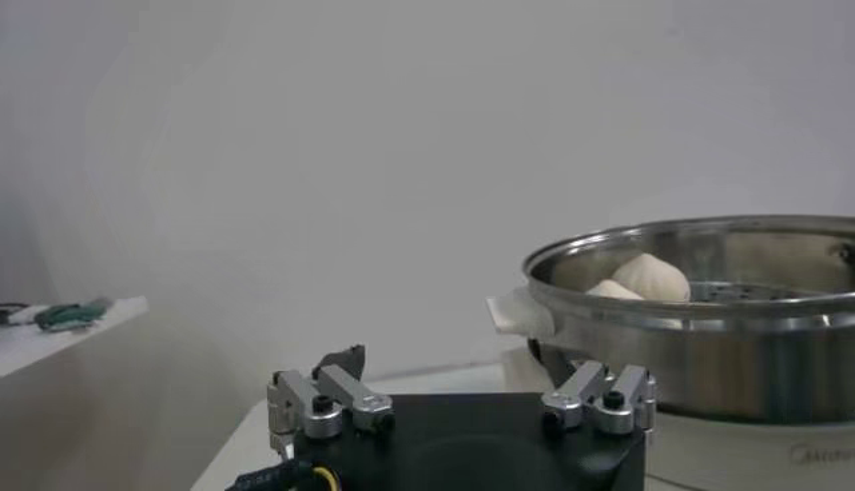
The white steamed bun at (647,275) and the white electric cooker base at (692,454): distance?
Just about 19.9 cm.
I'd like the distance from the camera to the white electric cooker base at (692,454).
It's about 26.8 cm away.
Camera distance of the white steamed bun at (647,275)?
That's 43.2 cm.
